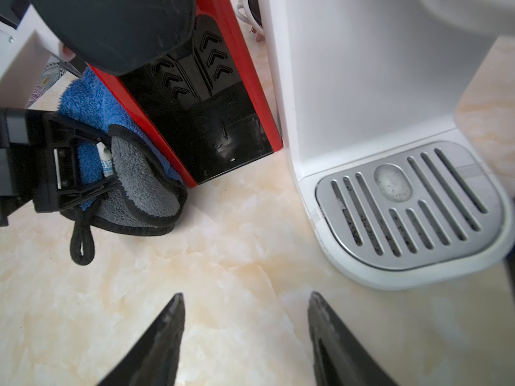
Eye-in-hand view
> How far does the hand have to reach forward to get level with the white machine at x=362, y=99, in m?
0.086m
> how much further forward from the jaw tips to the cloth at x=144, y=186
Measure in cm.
8.2cm
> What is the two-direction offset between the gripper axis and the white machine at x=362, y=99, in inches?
Right: 2.9in and up: 2.8in
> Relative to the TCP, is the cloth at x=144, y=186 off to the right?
No
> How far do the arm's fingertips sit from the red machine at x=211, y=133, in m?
0.154m
